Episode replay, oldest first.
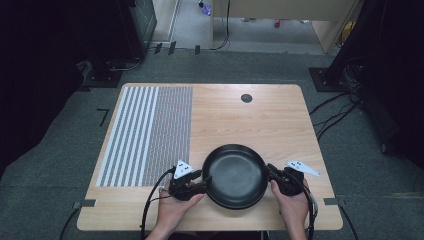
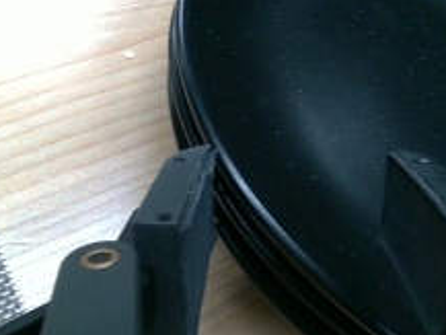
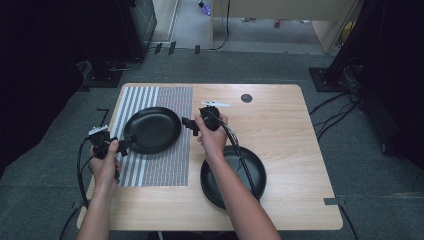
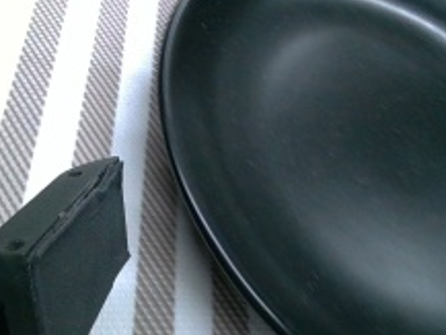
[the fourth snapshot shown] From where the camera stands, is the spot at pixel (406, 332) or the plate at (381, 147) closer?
the spot at pixel (406, 332)
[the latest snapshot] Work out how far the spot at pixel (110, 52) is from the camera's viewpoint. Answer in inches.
6.7 inches
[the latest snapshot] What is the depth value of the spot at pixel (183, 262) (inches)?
5.5 inches
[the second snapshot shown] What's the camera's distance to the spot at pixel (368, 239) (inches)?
5.2 inches
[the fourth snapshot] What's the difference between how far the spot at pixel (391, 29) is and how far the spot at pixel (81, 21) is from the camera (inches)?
1.7 inches
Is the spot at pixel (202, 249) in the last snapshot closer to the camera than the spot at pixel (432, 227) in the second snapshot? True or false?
false
